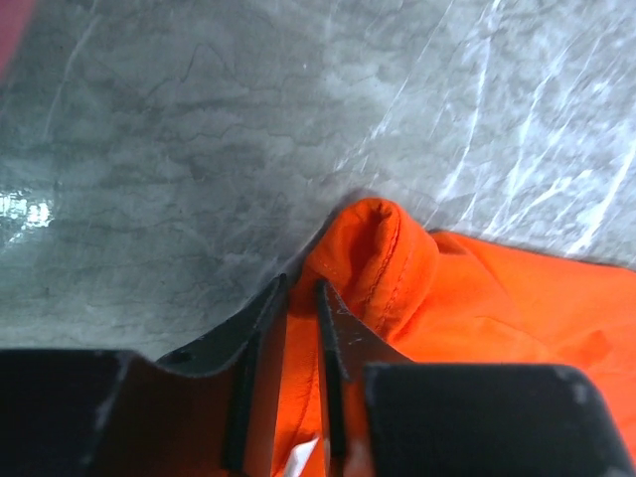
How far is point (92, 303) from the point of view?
0.127 meters

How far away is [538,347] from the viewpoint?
238 millimetres

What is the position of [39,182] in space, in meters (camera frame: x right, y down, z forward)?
(-0.077, -0.016, 0.107)

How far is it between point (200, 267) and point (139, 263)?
20 mm

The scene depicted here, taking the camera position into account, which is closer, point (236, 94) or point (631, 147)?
point (236, 94)

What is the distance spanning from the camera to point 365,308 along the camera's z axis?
0.509ft

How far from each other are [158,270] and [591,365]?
299mm

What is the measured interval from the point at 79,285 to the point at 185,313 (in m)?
0.036

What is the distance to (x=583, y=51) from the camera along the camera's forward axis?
16.9 centimetres

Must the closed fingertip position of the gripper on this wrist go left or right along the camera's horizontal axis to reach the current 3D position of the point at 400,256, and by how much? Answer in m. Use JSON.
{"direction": "right", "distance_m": 0.038}

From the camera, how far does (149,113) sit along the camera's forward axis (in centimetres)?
11.1

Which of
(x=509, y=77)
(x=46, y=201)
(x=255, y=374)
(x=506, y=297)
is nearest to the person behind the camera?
(x=255, y=374)

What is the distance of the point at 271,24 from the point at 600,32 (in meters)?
0.150

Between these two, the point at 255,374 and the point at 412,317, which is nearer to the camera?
the point at 255,374

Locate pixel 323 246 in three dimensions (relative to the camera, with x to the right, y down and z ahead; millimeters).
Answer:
(3, 2, 149)

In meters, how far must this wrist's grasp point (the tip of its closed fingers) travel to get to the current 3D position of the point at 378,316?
0.034

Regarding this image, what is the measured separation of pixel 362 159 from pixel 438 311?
0.082 metres

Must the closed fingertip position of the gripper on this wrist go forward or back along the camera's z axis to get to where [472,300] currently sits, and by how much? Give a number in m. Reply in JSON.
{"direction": "forward", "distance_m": 0.038}

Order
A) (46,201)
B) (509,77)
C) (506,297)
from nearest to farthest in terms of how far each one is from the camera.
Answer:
(46,201), (509,77), (506,297)

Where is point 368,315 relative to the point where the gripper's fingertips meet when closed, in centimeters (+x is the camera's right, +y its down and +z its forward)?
(2.7, 1.2, 0.7)

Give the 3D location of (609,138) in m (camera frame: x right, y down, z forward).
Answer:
(0.153, -0.054, 0.201)

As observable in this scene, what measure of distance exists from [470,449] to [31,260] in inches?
5.08

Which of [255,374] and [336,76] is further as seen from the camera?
[336,76]

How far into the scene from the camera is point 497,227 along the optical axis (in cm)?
19.3

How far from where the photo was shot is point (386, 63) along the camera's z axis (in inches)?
5.28

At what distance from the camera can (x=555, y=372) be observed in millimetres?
33

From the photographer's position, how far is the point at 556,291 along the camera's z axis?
0.224m
